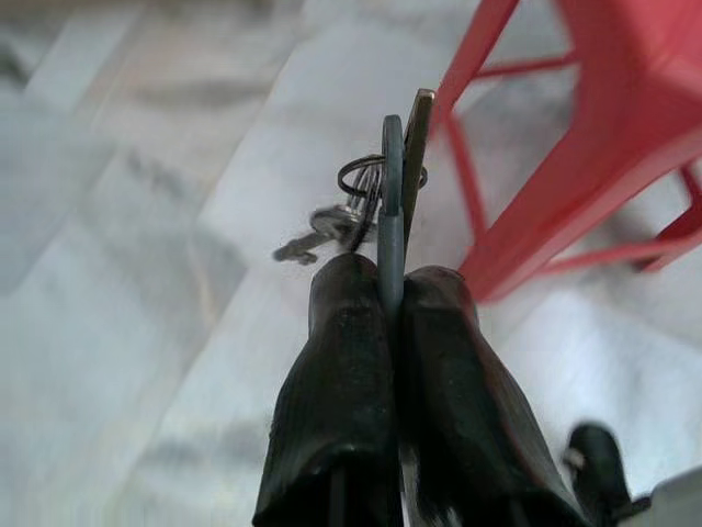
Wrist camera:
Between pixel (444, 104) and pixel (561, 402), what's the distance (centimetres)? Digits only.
47.2
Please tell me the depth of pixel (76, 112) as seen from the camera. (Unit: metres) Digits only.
0.847
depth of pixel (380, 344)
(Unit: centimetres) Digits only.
6.5
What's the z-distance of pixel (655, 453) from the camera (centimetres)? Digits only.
62.0
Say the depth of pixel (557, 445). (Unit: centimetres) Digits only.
62.6
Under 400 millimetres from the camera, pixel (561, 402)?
No.
